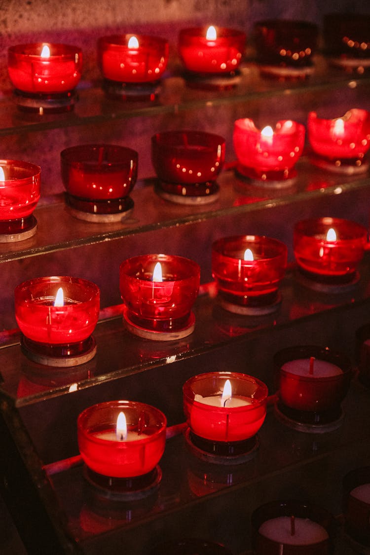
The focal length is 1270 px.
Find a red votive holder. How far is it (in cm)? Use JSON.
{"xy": [123, 445], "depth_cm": 86.8}
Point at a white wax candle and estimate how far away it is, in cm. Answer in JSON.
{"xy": [300, 535], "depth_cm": 97.7}
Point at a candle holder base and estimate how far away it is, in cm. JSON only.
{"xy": [124, 485], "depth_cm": 89.2}
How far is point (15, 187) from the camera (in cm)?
84.1
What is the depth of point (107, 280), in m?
0.993
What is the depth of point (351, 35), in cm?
100.3
